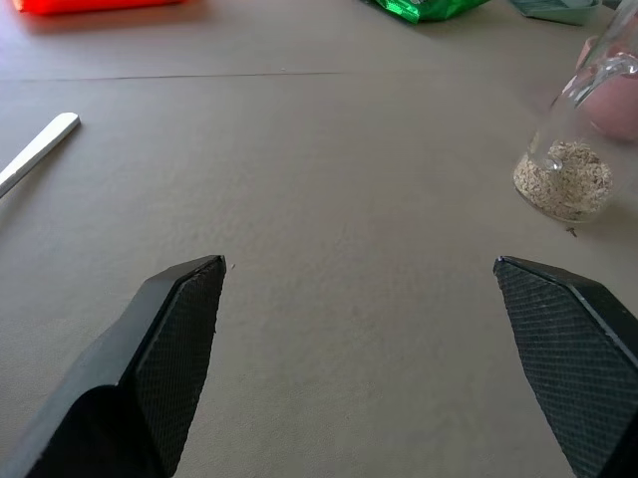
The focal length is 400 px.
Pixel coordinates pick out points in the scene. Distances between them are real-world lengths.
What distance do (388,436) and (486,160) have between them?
0.731 feet

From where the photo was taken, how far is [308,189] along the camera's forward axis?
237 millimetres

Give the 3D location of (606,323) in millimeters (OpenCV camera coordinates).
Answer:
(48, 14, 65)

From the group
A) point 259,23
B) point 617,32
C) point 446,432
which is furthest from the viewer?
point 259,23

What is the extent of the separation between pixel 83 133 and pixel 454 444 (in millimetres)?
259

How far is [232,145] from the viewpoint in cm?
25.4

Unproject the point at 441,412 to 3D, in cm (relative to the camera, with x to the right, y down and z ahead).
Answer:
(4.8, 6.9, 15.5)

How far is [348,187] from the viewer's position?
0.801 feet

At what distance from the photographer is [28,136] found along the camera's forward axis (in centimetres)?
22.8

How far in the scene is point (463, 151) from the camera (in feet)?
0.976

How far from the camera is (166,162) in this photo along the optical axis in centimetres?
23.3

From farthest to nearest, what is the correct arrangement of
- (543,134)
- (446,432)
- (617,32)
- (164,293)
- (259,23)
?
(259,23)
(543,134)
(617,32)
(446,432)
(164,293)

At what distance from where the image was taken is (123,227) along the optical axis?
0.195 m

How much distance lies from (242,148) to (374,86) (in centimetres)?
15.5

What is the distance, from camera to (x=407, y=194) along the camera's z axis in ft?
0.819

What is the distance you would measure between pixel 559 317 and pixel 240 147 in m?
0.217

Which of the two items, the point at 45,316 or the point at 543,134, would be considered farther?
the point at 543,134

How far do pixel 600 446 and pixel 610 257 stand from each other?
8.78 inches

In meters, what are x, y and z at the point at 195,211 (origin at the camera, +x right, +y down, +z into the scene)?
(-0.067, -0.015, 0.210)

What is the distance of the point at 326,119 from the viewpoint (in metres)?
0.294

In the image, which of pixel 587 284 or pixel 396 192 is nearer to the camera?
pixel 587 284

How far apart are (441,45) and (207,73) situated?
0.273 meters

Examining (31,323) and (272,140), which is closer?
(31,323)
